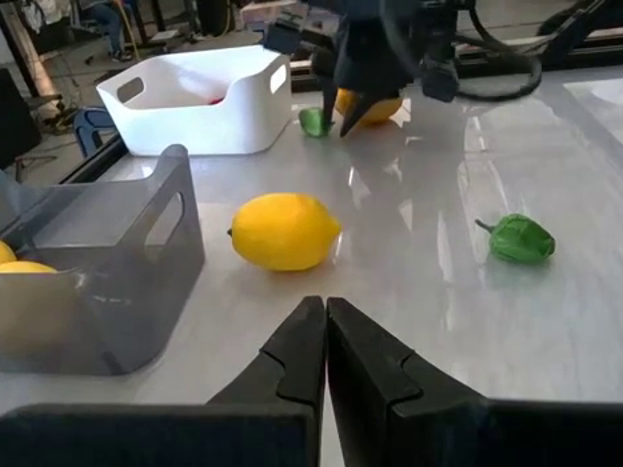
Prompt: If the pepper seen at x=520, y=239 were shoved sideways into the lemon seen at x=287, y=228, which side of the pepper seen at x=520, y=239 would take the hit, left or right, as the camera sees it?
Response: Left

Prompt: If a detector's box slid from the pepper seen at x=520, y=239 onto the lemon by mistake, did it slide right or left?
Response: Left

Prompt: To tow the grey basket seen at x=82, y=320 toward the nearer side edge of the picture, do you pull it right?
Response: No

Prompt: If the frame stays fixed, which way must the picture move to put the grey basket seen at x=82, y=320 in the centre, left or right?
Response: Right

